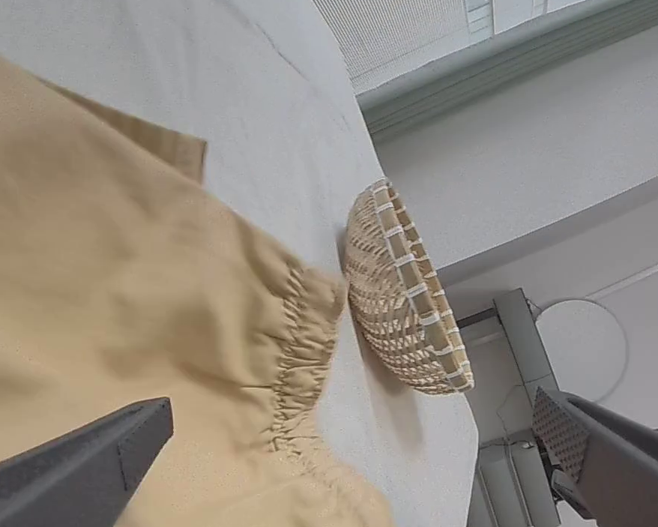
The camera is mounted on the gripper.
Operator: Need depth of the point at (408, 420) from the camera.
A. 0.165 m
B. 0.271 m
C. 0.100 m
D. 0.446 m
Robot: D
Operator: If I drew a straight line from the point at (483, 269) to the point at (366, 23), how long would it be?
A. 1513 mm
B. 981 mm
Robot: A
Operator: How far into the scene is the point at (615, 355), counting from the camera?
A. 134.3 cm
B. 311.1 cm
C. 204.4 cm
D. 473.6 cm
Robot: C
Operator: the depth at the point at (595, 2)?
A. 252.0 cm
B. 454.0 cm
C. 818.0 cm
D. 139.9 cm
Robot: D
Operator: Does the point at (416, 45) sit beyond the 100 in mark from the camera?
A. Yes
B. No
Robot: B
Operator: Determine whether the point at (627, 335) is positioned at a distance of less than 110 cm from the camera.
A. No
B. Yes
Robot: A
